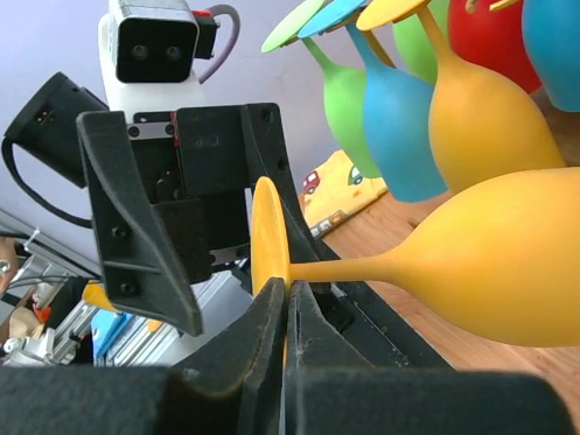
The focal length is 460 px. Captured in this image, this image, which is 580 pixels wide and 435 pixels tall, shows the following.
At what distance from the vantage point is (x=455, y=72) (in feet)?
0.953

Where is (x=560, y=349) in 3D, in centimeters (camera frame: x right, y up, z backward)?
(25.9, -12.6, -41.7)

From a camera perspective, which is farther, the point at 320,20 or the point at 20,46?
the point at 20,46

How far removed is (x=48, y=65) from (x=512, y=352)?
0.780 metres

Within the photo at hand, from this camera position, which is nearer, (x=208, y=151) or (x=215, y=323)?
(x=208, y=151)

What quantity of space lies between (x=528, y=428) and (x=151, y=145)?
9.88 inches

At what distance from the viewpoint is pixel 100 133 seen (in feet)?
0.728

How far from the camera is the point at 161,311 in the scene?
0.217m

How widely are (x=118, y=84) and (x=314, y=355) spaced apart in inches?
8.72

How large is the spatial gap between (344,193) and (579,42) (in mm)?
510

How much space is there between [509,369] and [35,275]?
0.776 meters

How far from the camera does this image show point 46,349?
53.25 inches

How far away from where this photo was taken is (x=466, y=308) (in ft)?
0.570

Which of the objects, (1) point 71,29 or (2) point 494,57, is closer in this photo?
(2) point 494,57

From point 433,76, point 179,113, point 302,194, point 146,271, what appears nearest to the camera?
point 146,271

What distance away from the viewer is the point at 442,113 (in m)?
0.298

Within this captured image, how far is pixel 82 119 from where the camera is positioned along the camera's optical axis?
220 mm

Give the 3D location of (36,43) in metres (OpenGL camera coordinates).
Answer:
(-0.396, 0.272, -0.729)

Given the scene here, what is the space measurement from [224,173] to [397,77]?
17.7cm

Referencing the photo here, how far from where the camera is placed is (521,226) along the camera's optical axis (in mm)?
168

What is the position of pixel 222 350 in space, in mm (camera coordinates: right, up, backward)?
(-13, -25, -86)

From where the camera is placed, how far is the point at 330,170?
0.873 m

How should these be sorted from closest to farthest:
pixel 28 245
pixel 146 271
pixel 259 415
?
1. pixel 259 415
2. pixel 146 271
3. pixel 28 245
